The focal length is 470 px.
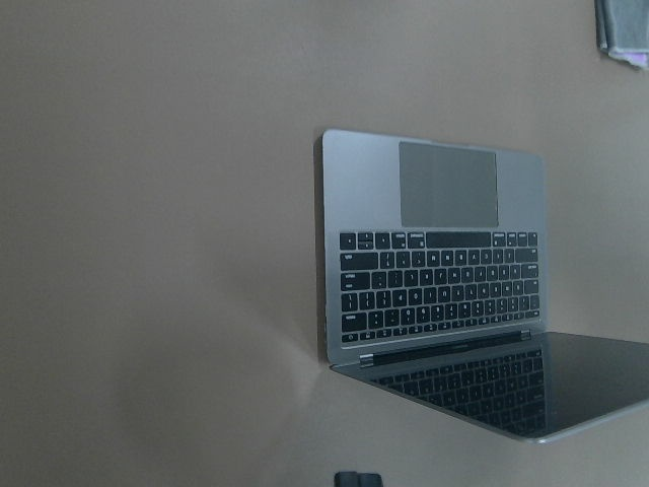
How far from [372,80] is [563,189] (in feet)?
1.01

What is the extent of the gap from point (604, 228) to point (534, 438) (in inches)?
19.95

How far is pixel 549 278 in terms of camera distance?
1.910 ft

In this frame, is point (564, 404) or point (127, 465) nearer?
point (564, 404)

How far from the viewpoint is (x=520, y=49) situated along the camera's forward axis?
0.57 meters

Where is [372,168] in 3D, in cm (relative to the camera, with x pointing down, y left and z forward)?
(-7.3, -4.5, 44.3)

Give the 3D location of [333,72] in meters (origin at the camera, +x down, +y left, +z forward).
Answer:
(-0.160, -0.007, 0.434)

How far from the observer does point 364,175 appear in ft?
1.44

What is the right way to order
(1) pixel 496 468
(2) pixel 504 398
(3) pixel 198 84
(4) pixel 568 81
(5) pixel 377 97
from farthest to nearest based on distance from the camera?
(4) pixel 568 81
(1) pixel 496 468
(5) pixel 377 97
(3) pixel 198 84
(2) pixel 504 398

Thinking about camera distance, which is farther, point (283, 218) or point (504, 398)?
point (283, 218)

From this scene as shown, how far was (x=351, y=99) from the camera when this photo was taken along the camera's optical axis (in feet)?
1.46

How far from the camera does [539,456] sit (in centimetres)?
56.7

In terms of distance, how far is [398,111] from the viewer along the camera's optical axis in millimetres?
471

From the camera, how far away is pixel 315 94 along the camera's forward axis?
425 mm

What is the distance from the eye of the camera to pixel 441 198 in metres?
0.48

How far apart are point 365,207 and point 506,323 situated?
22.5 cm

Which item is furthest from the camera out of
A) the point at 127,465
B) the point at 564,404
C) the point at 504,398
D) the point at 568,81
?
the point at 568,81

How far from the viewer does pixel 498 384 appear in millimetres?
339

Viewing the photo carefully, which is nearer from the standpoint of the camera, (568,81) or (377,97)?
(377,97)

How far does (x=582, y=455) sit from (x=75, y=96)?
691 mm

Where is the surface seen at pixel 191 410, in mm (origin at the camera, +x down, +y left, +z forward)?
(126, 103, 363)

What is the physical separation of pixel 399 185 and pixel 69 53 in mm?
292

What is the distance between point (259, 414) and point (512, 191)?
0.37m
